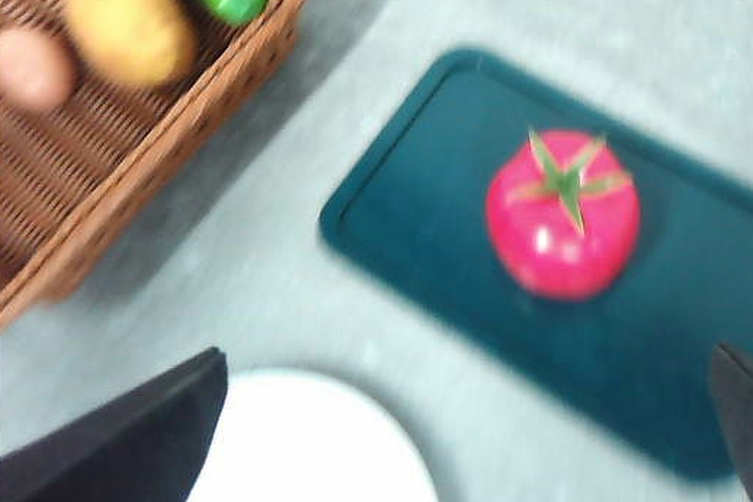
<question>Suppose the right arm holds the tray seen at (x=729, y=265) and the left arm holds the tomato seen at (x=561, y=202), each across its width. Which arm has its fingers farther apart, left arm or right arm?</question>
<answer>Right arm</answer>
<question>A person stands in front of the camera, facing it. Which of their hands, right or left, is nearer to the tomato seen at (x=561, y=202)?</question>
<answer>Left</answer>
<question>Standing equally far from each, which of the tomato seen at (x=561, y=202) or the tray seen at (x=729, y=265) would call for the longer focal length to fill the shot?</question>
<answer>The tomato</answer>
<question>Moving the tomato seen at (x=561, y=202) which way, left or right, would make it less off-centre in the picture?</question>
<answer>Left</answer>
